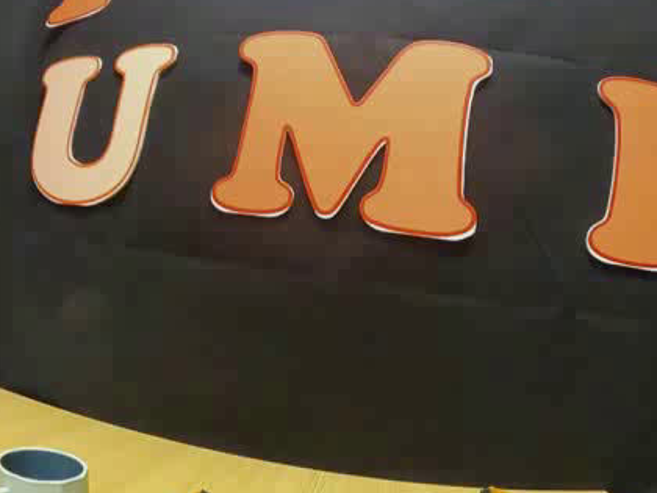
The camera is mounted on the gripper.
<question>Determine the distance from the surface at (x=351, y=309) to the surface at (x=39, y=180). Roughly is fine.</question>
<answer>Approximately 54 centimeters.</answer>
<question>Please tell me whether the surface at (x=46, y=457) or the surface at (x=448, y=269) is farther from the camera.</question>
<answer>The surface at (x=448, y=269).</answer>
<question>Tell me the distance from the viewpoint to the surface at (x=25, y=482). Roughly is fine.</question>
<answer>24 centimeters or so.</answer>
